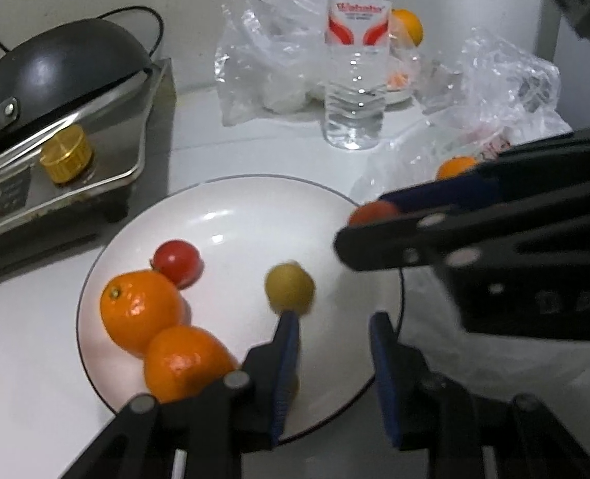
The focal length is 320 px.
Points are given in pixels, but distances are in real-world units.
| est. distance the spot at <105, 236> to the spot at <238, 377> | 21.7 centimeters |
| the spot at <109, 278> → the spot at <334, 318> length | 13.4 centimeters |
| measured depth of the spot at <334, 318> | 15.9 centimeters |
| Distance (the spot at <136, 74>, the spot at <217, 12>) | 26.6 centimeters |
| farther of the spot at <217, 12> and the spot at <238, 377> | The spot at <217, 12> |
